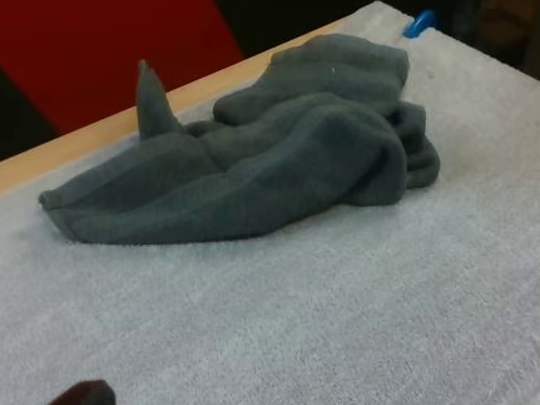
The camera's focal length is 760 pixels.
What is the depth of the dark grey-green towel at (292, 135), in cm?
59.4
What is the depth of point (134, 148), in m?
0.58
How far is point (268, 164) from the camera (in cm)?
58.5
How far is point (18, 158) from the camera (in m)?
0.63
